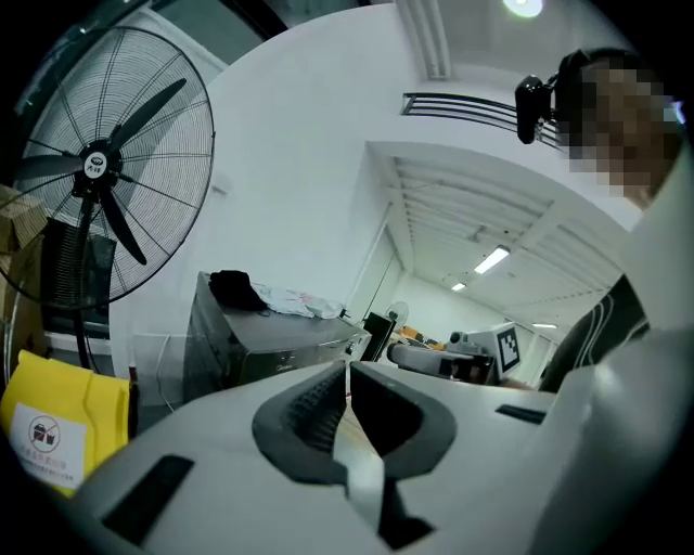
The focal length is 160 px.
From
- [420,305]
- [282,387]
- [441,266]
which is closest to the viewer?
[282,387]

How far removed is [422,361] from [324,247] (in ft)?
4.676

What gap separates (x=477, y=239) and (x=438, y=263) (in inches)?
76.21

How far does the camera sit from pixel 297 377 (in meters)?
0.080

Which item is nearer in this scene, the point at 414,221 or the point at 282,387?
the point at 282,387

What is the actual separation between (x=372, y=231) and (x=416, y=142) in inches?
50.17

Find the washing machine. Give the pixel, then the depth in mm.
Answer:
(245, 345), 290 mm

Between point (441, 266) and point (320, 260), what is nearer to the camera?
point (320, 260)

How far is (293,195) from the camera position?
1.013m

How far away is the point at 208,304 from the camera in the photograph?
1.343 feet

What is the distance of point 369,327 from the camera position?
8.106ft

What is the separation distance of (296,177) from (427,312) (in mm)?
5171

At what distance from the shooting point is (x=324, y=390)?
80 mm

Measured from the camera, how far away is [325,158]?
1081 mm

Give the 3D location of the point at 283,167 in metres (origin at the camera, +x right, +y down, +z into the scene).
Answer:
(-0.384, -0.703, 0.863)

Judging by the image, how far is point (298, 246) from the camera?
123.6 cm

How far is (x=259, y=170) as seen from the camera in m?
0.760

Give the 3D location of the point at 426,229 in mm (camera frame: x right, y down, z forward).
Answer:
(1583, -998, 2922)
